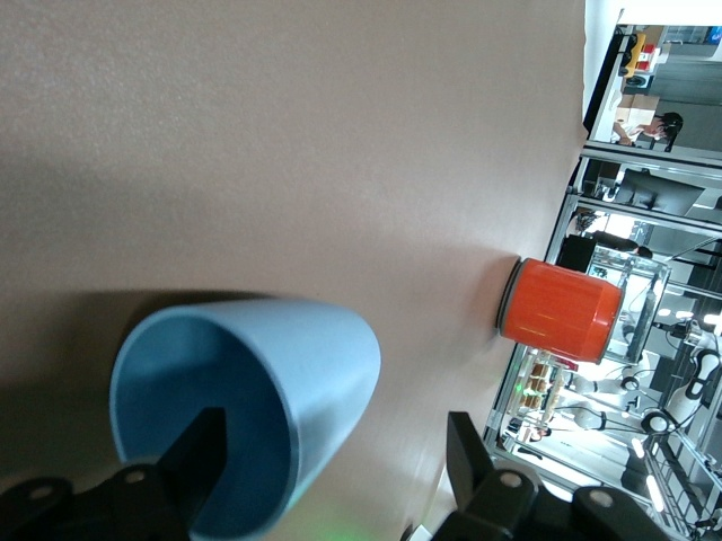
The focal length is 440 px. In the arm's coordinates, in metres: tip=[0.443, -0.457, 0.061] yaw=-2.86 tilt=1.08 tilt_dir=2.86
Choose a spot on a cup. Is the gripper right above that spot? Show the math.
Cup: pixel (254, 411)
Where the gripper would land: (332, 438)
Error right in the picture: about 0.004 m
Error up in the picture: about -0.021 m (measured in the arm's xy plane; from this camera angle, the point appears above the landing spot)
Picture right, in the arm's axes = (cos(yaw), sin(yaw)) = (cos(-2.86), sin(-2.86)) = (-0.961, -0.278)
Picture up, in the arm's axes = (-sin(yaw), cos(yaw)) = (0.278, -0.961)
Move = error right * picture right + error up * picture up = 0.004 * (-0.961, -0.278) + (-0.021) * (0.278, -0.961) = (-0.010, 0.019) m
Target = tip + move = (0.443, -0.457) + (-0.010, 0.019) = (0.433, -0.438) m
Length of the move = sqrt((-0.010)^2 + 0.019^2) = 0.021 m
Lined up (within 0.02 m)? 0.021 >= 0.02, so no
